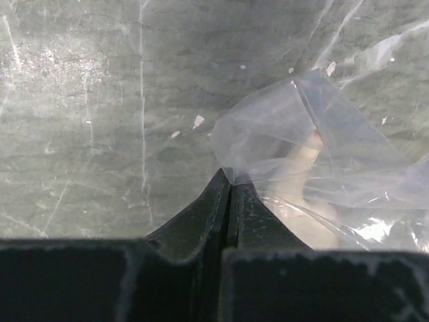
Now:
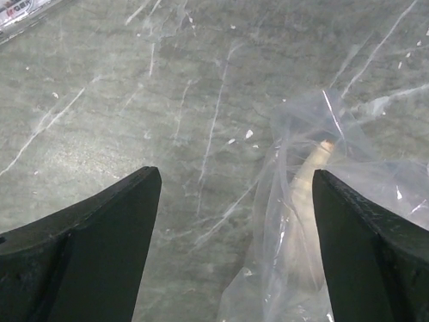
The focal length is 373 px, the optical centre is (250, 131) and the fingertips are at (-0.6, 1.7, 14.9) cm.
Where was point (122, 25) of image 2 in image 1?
out of view
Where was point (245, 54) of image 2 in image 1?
[167, 8]
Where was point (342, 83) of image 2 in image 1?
[329, 27]
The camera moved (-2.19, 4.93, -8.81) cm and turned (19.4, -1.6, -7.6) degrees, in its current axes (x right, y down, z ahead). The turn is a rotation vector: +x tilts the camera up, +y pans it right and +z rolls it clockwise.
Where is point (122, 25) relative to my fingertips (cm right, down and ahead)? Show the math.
In image 1: out of view, so can't triangulate
Estimated depth ≈ 22.7 cm
Right of the camera = (x - centre x) × depth / focal length = (122 - 250) × 22.7 / 373 = -7.8 cm
Down from the camera = (y - centre y) × depth / focal length = (25 - 131) × 22.7 / 373 = -6.5 cm
From the fingertips = (right, down, depth) - fingertips = (-7.8, -6.5, 22.7) - (-0.6, 1.7, 14.9) = (-7.2, -8.2, 7.8) cm
Would the fingertips close on that exact spot? no
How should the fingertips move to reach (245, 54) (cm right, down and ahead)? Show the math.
In image 1: (167, 8)
Lens distortion: small
Corrected for the turn = (167, 8) rotated by (-19.4, 1.6, 7.6) degrees = (190, 130)
Disparity in y = 130 - 54 = 76 px
Pixels from centre = 130 - 131 = -1 px
Depth = (focal length × move down - pixels from centre × move ahead) / disparity = (373 × 4.93 - (-1) × (-8.81)) / 76 = (1838.89 - 8.81) / 76 = 1830.08 / 76 = 24.1 cm
Right of the camera = (x - centre x) × depth / focal length = (245 - 250) × 24.1 / 373 = -0.3 cm
Down from the camera = (y - centre y) × depth / focal length = (54 - 131) × 24.1 / 373 = -5.0 cm
From the fingertips = (right, down, depth) - fingertips = (-0.3, -5.0, 24.1) - (-0.6, 1.7, 14.9) = (0.3, -6.7, 9.2) cm
Would the fingertips close on that exact spot? no
